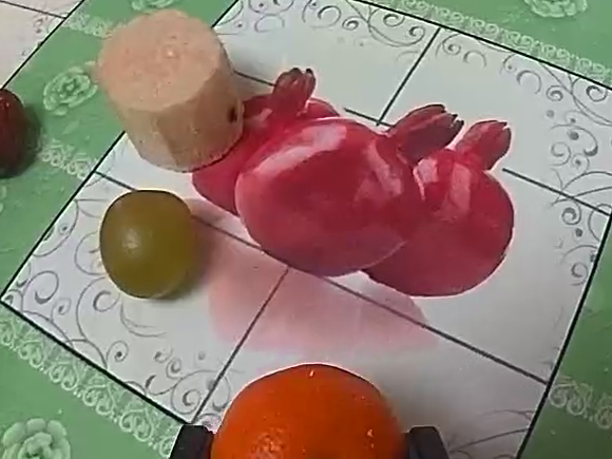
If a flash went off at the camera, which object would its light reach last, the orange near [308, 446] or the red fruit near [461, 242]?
The red fruit.

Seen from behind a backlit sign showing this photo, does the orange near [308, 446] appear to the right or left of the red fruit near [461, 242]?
Right.

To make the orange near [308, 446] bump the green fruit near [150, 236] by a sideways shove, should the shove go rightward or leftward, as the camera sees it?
Leftward.

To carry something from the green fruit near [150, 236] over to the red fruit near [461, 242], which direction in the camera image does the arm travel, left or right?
Right.

